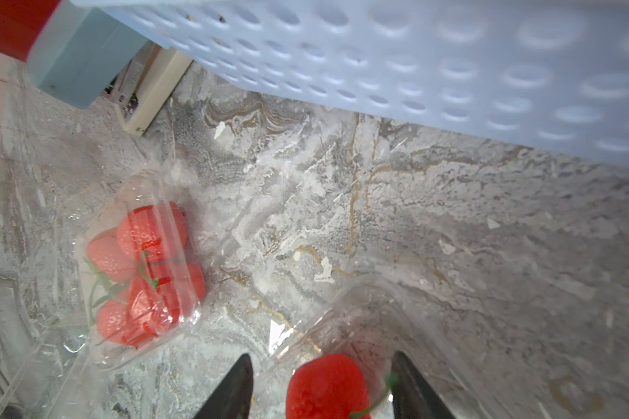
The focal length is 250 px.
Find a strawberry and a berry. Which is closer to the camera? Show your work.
Strawberry: at (140, 240), depth ≈ 15.6 cm
Berry: at (327, 392), depth ≈ 10.5 cm
Depths: 10.5 < 15.6
Closer: berry
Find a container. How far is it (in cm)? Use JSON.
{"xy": [367, 325], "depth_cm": 12.6}
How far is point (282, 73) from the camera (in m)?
0.11
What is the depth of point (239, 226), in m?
0.17
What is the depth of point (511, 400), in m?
0.10
